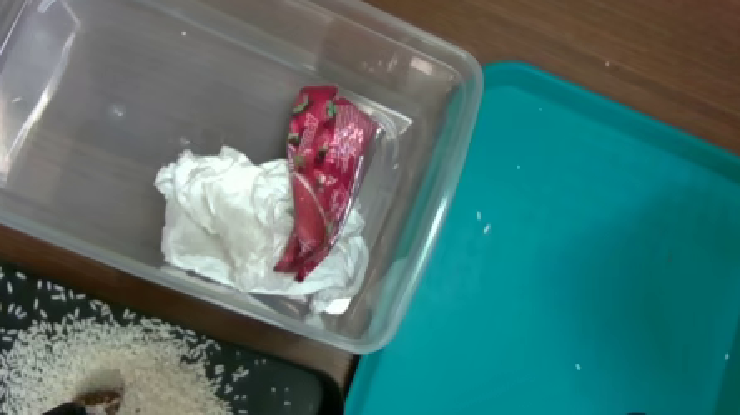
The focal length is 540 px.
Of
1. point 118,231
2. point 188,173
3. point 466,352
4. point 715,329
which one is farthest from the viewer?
point 715,329

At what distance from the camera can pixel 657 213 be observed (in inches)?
17.34

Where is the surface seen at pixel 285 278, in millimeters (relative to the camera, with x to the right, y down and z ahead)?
(-55, 46, 345)

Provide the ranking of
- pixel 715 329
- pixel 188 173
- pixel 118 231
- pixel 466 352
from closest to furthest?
pixel 188 173 < pixel 118 231 < pixel 466 352 < pixel 715 329

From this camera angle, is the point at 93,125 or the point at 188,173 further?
the point at 93,125

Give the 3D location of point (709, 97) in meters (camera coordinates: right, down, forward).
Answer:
(0.286, -0.093, 0.467)

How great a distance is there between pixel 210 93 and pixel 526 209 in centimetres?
25.2

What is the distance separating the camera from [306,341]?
0.383m

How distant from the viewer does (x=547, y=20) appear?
450 mm

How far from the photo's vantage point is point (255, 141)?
39.1 centimetres

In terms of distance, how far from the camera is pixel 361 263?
37.0 centimetres

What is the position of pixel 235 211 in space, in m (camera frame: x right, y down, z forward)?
(-0.085, 0.003, 0.338)

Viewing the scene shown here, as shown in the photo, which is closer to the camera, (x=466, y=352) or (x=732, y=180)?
(x=466, y=352)

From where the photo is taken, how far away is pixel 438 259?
405mm

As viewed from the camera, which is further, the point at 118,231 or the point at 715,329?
the point at 715,329

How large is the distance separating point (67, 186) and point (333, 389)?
233 millimetres

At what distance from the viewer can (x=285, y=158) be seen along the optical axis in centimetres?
39.2

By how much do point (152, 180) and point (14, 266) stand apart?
4.23 inches

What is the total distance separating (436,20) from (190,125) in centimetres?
20.6

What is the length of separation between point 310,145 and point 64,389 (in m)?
0.232

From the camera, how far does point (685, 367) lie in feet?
1.405

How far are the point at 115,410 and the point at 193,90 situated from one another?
22.8cm

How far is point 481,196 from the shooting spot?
0.416m
